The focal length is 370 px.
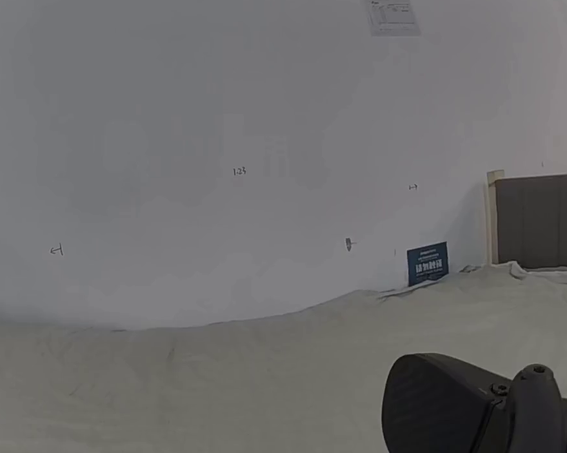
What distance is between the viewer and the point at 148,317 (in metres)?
1.133

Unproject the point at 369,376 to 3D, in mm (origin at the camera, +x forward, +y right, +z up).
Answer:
(693, 181, -295)

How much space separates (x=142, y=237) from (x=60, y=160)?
1.267 ft

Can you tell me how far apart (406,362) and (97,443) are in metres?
0.587

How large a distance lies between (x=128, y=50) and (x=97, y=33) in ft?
0.464

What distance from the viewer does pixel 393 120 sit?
1.254 meters

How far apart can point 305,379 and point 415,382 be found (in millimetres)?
676

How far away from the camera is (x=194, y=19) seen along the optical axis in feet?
3.560

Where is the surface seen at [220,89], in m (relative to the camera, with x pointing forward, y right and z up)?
(1.125, -0.195, 0.448)

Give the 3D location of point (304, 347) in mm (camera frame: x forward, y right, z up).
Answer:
(869, 61, -291)

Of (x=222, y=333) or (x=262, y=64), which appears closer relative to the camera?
(x=222, y=333)

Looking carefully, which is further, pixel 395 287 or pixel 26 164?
pixel 395 287

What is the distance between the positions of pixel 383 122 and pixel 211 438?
1.102m

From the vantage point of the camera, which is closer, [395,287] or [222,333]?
[222,333]

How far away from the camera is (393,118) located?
1253 mm

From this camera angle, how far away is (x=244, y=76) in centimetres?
113.6

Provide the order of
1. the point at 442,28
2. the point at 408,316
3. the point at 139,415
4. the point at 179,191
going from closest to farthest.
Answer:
the point at 139,415 < the point at 408,316 < the point at 179,191 < the point at 442,28

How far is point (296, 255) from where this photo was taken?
1.215 m

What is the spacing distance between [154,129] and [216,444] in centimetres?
93.9

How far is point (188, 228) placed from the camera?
3.738ft

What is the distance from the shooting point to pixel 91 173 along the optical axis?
106.3 centimetres

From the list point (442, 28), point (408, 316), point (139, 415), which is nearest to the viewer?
point (139, 415)

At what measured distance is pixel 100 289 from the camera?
1098 mm
